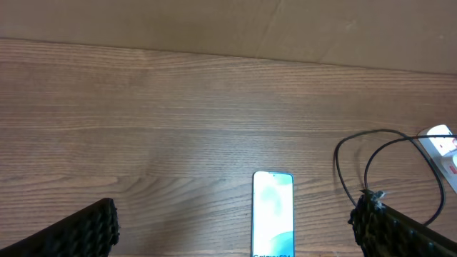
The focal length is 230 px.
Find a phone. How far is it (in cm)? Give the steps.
Position in the image: (273, 235)
Edge pixels: (252, 214), (293, 214)
Size in the image = 293 - 252 = 41 px
True size ~ 7.6 cm
Distance = focal length * true size / size in the image = 230 * 7.6 / 41 = 42.6 cm
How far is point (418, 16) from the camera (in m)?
0.396
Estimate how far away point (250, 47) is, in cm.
47.2
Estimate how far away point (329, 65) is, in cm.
52.8
